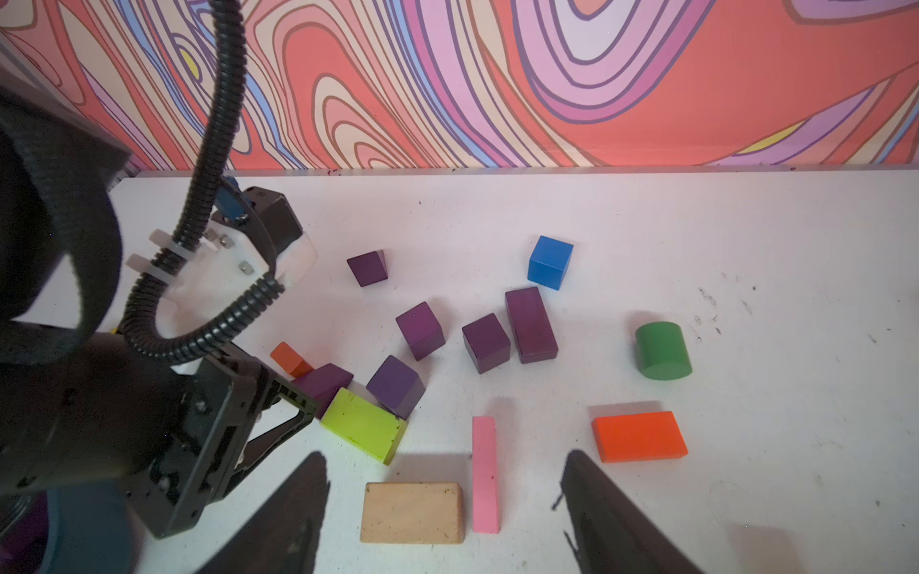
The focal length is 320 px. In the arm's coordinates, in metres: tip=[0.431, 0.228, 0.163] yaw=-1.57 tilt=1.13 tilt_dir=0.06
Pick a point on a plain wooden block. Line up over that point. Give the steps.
Plain wooden block: at (413, 513)
Where the gripper would land: (473, 514)
Error right in the image ≈ -0.036 m
Error up in the image ≈ 0.001 m
Image right, in the arm's axes = (cos(yaw), sin(yaw)) = (cos(-1.57), sin(-1.57)) = (0.001, -1.000)
Image up, in the arm's axes = (-sin(yaw), cos(yaw)) = (1.000, 0.001)
Move = error right × image right + error up × image up = -0.036 × (0.001, -1.000) + 0.001 × (1.000, 0.001) = (0.001, 0.036) m
New position = tip + move = (0.431, 0.228) + (0.001, 0.036) = (0.432, 0.264) m
Length of the move = √(0.001² + 0.036²) = 0.036 m
Lined up to begin with (within 0.02 m)? 0.036 ≥ 0.02, so no
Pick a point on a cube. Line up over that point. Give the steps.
Cube: at (397, 387)
Where the gripper would land: (473, 514)
Error right in the image ≈ -0.053 m
Error up in the image ≈ 0.075 m
Image right, in the arm's axes = (cos(yaw), sin(yaw)) = (cos(-1.57), sin(-1.57)) = (0.001, -1.000)
Image up, in the arm's axes = (-sin(yaw), cos(yaw)) = (1.000, 0.001)
Move = error right × image right + error up × image up = -0.053 × (0.001, -1.000) + 0.075 × (1.000, 0.001) = (0.075, 0.053) m
New position = tip + move = (0.431, 0.228) + (0.075, 0.053) = (0.506, 0.281) m
Length of the move = √(0.075² + 0.053²) = 0.092 m
Lined up to begin with (within 0.02 m)? 0.092 ≥ 0.02, so no
